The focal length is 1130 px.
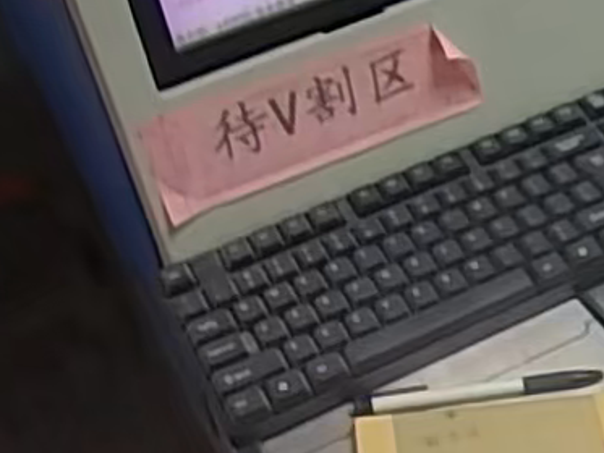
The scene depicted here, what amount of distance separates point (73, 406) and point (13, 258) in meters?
0.29

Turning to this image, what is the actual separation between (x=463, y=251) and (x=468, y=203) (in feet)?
0.11

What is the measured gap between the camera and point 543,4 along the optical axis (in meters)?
0.71

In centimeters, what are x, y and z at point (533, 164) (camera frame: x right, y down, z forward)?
(14.4, -3.9, 69.9)

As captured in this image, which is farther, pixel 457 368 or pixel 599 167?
pixel 599 167

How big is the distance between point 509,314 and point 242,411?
162mm

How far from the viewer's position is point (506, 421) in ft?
1.97

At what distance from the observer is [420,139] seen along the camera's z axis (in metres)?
0.71

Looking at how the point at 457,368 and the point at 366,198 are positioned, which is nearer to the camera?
the point at 457,368

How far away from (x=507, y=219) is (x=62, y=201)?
1538 mm

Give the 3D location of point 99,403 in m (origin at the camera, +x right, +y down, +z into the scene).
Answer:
(-0.361, 0.318, 2.050)

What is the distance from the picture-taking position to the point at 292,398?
2.011ft

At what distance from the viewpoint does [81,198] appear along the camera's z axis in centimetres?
206.5

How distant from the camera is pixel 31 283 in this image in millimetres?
2078

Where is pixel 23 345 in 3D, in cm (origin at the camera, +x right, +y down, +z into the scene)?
(-50.2, 21.6, 208.6)

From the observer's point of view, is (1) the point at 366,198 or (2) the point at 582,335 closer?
(2) the point at 582,335

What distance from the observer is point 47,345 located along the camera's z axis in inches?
81.50

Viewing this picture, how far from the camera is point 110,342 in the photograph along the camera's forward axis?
2033 mm

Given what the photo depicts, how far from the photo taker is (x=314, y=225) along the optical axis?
27.15 inches

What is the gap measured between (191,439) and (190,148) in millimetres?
1406

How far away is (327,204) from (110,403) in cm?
142.9
